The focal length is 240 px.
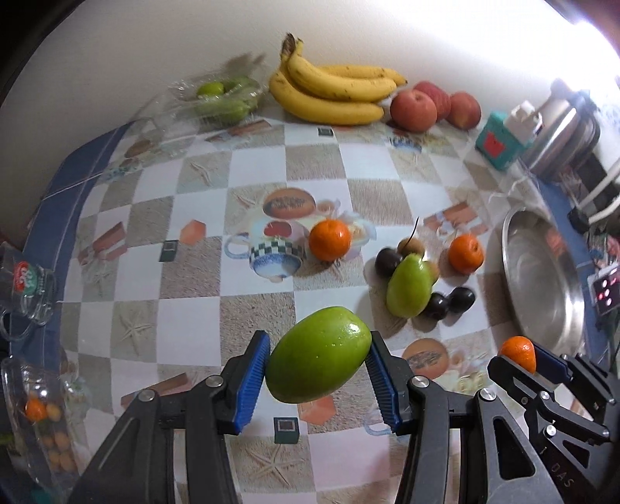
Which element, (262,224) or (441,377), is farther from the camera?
(262,224)

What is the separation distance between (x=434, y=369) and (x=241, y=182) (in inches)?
10.81

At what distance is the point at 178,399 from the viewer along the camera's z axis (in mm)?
69

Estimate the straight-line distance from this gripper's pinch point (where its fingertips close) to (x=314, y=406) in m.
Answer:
0.083

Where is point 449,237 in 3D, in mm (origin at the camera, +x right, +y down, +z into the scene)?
(153, -41, 236)

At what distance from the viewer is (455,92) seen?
0.324m

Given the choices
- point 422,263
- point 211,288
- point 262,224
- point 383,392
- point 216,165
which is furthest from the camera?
point 216,165

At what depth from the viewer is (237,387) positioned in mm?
75

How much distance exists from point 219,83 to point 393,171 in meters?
0.325

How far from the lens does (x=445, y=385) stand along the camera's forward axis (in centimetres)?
17.9

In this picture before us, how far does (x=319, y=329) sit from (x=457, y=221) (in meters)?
0.238

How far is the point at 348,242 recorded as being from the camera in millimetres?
201

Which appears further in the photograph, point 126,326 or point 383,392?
point 126,326

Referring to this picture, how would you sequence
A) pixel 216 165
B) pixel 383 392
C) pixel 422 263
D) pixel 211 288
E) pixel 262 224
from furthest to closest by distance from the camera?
pixel 216 165 > pixel 262 224 > pixel 211 288 > pixel 422 263 > pixel 383 392

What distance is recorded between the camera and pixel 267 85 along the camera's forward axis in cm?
25.7

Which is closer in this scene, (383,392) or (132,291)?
(383,392)

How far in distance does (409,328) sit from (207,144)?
327mm

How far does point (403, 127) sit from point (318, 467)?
0.435m

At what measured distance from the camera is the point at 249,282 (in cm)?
20.6

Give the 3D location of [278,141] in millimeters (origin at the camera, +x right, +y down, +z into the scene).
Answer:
(-46, -168, 269)

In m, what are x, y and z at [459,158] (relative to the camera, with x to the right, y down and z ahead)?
(0.228, -0.180, 0.291)

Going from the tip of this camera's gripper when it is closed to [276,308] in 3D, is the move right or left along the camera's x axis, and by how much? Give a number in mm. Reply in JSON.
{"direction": "left", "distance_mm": 32}

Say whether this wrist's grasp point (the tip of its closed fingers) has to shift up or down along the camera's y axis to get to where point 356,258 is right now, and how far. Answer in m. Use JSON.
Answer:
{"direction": "up", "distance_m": 0.048}

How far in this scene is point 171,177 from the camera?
0.241 m

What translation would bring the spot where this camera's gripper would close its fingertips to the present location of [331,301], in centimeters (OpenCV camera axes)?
(1.5, -1.0, 7.4)

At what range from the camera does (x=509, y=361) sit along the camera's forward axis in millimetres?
103

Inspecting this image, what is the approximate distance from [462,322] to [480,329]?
0.027 meters
